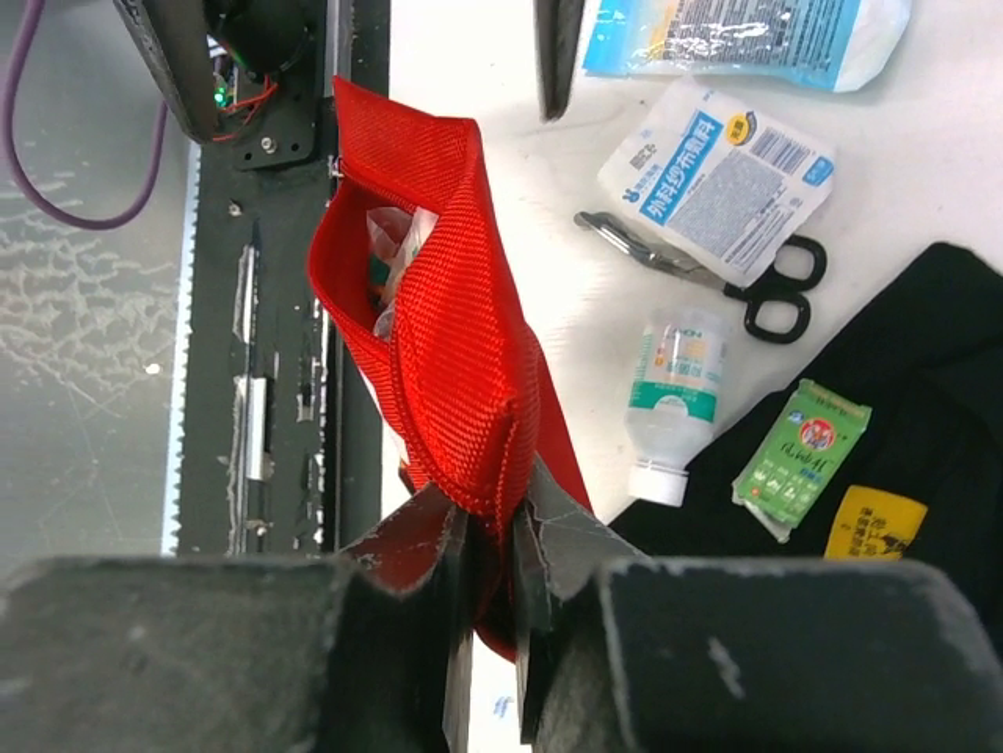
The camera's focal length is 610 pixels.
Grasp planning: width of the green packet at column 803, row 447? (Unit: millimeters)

approximately 34 mm

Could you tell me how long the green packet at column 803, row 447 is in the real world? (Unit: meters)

approximately 0.071 m

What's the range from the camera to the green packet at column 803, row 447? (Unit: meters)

approximately 0.288 m

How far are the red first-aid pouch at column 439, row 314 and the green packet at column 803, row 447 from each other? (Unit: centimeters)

approximately 24.1 cm

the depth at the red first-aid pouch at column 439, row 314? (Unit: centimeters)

approximately 10.8 cm

